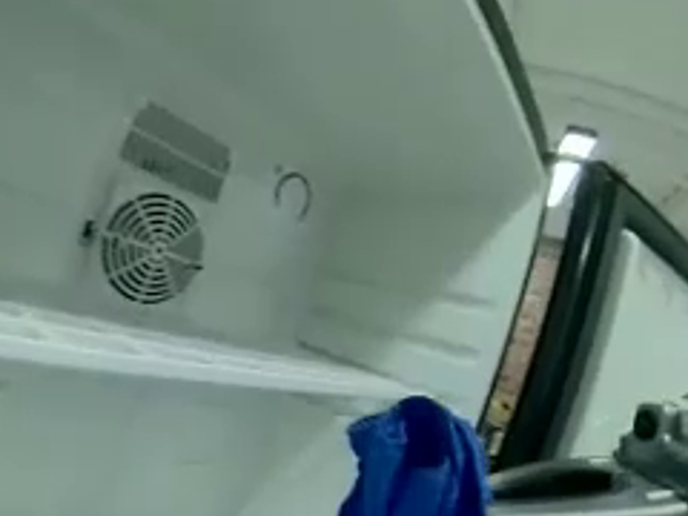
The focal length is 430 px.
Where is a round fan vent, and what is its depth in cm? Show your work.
Location: (150, 247)
Opposite edges: (151, 193), (151, 305)
Apparent size = 305 − 193 = 112 px
Actual size ≈ 8.1 cm
Distance = focal length × actual size ÷ apparent size = 430 × 8.1 ÷ 112 = 31.1 cm
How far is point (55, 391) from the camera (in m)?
0.277
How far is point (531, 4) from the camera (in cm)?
184.1
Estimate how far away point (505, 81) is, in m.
0.222
